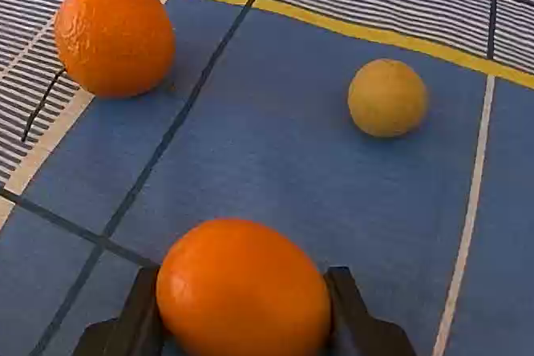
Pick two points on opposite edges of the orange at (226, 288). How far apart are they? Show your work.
Physical span ≈ 3.9 cm
Endpoints: (169, 250), (318, 350)
Apparent span = √((318 - 169)² + (350 - 250)²) = 179 px
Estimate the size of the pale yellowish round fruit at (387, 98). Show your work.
Physical span ≈ 2.3 cm
Endpoints: (387, 59), (387, 137)
Apparent span = 137 - 59 = 78 px
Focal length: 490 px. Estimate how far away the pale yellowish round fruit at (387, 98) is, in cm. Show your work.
Distance from the camera = focal length · physical span / apparent span = 490 · 2.3 / 78 = 14.4 cm
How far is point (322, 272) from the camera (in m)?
0.125
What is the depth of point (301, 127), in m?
0.152
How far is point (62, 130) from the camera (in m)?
0.158
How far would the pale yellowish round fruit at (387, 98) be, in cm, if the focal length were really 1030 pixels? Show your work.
Distance from the camera = focal length · physical span / apparent span = 1030 · 2.3 / 78 = 30.4 cm
